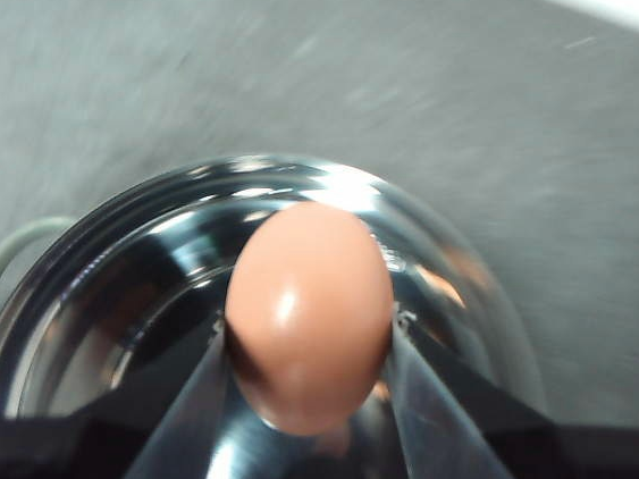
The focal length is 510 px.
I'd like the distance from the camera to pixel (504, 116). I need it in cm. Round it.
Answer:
Roughly 44 cm from the viewpoint.
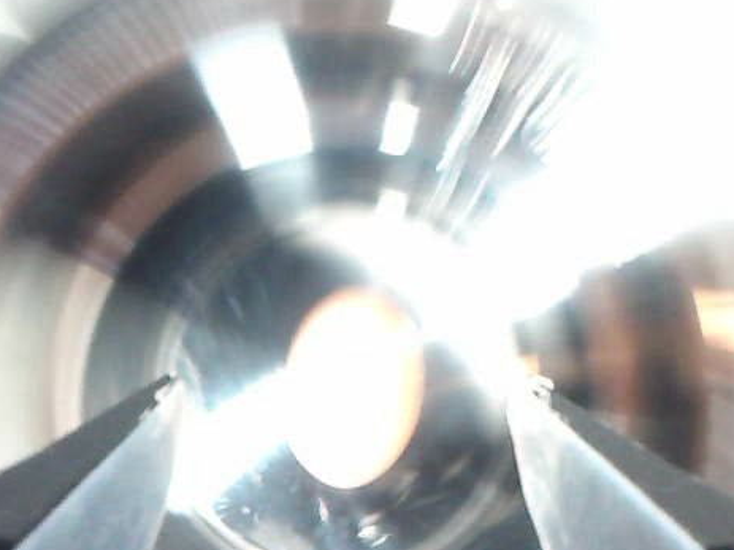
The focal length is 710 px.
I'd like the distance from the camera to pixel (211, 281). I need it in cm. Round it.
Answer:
Roughly 27 cm from the viewpoint.
